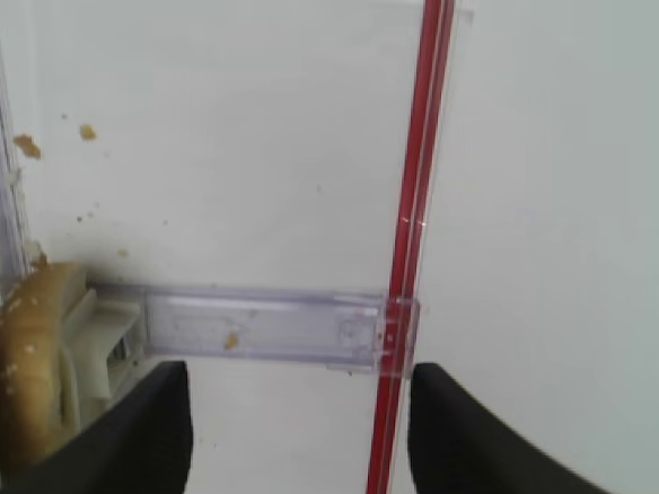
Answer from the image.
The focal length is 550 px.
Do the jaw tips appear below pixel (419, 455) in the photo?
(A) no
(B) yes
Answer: A
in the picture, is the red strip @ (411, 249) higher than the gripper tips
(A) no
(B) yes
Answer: B
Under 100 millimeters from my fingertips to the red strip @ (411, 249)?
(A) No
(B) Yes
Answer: A
